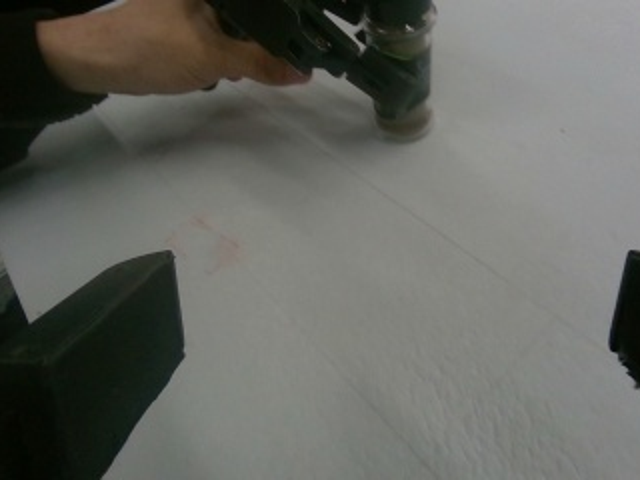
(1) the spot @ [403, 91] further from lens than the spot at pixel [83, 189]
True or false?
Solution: false
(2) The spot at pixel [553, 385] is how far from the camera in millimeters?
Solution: about 183 millimetres
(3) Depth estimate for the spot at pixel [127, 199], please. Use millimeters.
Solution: about 304 millimetres
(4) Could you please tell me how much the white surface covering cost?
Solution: Sorry, the photo can't show that.
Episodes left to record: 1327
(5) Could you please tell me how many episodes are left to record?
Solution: 1327 episodes.
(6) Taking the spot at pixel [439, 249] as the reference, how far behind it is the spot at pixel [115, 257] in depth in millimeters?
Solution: about 40 millimetres
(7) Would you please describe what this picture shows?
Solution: A person's hand reaches in from the upper left beside a dark device and a cylindrical object with clear edges, over a white creased surface with faint reddish marks, with dark gripper jaws at the sides of the view.
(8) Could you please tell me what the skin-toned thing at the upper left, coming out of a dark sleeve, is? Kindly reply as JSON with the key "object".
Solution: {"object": "hand"}
